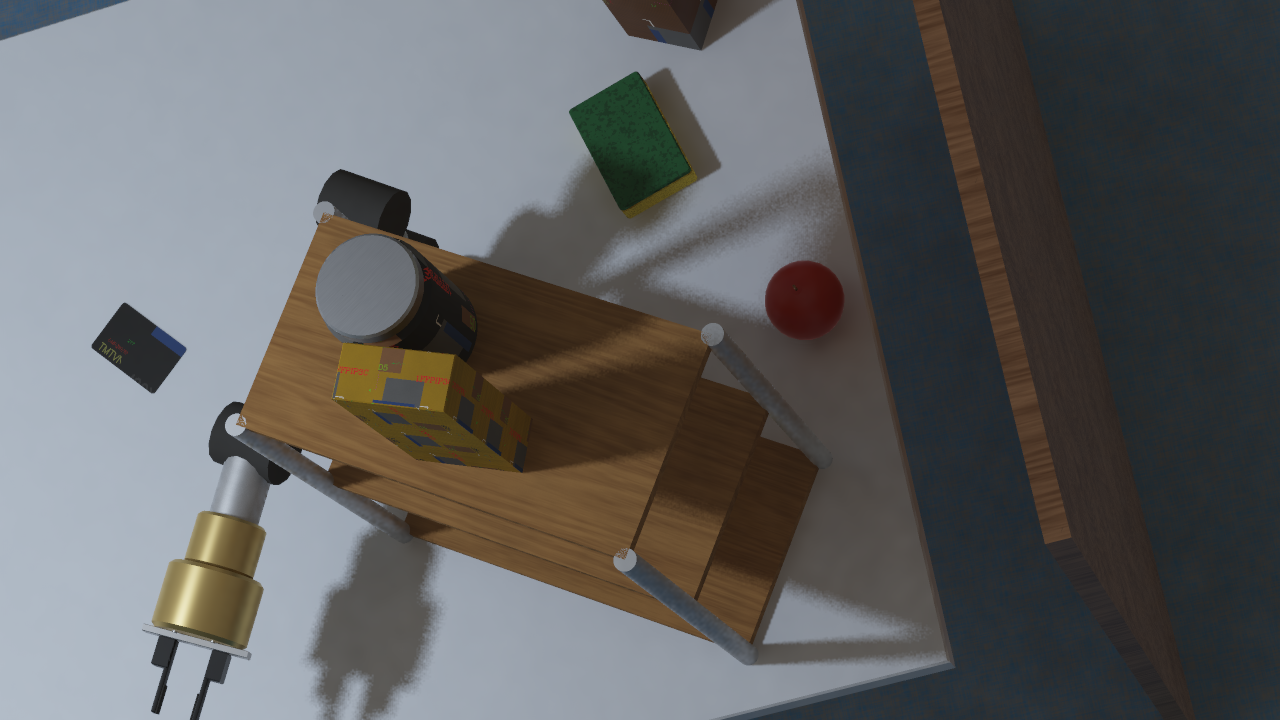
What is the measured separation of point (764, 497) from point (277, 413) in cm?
48.5

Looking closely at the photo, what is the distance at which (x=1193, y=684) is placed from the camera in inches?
123.17

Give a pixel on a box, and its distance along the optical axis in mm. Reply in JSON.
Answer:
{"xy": [432, 406], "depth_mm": 2155}

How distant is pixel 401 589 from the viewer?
107.99 inches

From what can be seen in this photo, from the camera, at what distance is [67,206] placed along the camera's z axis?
294.8 cm

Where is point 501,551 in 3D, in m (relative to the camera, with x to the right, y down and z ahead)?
(-0.124, 0.171, 2.715)

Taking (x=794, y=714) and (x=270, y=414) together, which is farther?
(x=794, y=714)

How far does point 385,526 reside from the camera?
269.6cm

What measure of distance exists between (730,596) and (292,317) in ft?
1.60

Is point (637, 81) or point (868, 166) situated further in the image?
point (868, 166)

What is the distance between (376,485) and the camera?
2558 millimetres

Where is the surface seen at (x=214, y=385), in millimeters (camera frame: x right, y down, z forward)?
(-399, 24, 2851)

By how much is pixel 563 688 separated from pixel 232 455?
0.36m

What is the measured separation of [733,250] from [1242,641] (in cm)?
76.4

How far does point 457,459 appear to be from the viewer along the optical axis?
2.31 meters

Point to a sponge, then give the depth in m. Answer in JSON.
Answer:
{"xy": [632, 145], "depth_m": 2.769}

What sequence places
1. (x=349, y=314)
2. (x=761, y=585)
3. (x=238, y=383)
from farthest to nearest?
(x=238, y=383)
(x=761, y=585)
(x=349, y=314)

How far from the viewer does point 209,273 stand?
2885mm

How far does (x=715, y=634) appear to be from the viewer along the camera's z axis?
251.1cm
